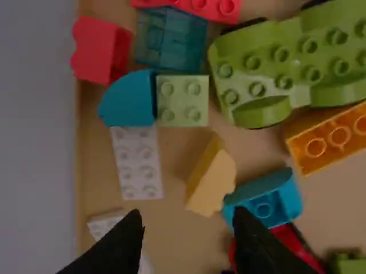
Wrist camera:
Question: Measure the width of the pale yellow block at (212, 181) from the image. No need to be exact.
Answer: roughly 0.03 m

Question: What would you say the width of the rounded blue block at (130, 102) is? No need to be exact.
Answer: 0.03 m wide.

Question: What's the depth of the orange brick at (332, 139) in this frame? No need to be exact.
Answer: Estimated at 0.14 m.

Question: Which of the white brick at (138, 162) and the rounded blue block at (130, 102) is at the greater distance from the camera?
Answer: Probably the white brick.

